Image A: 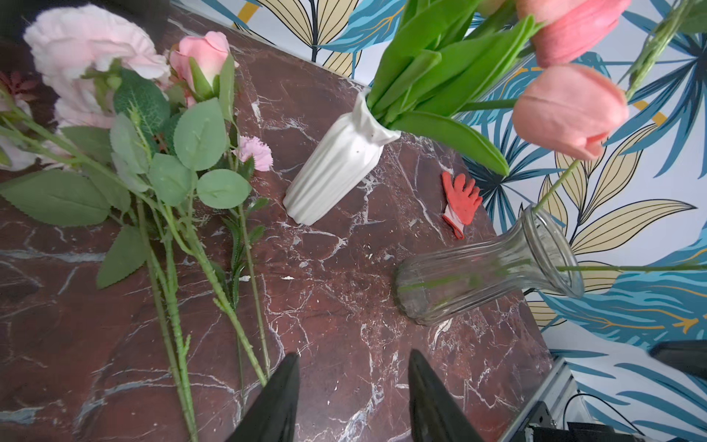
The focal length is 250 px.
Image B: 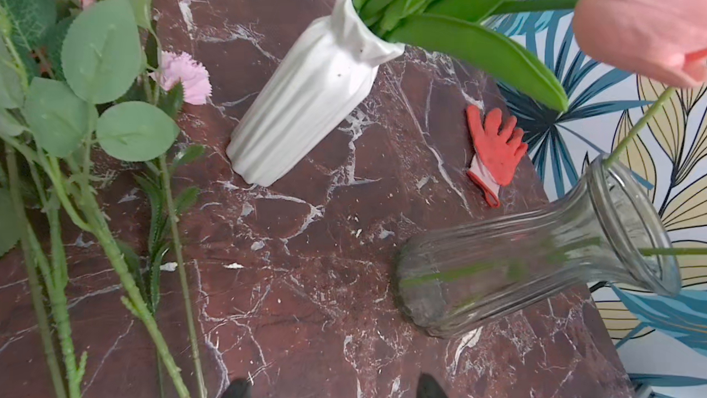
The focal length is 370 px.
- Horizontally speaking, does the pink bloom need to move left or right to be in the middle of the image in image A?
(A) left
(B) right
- A
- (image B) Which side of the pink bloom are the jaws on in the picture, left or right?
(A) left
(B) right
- A
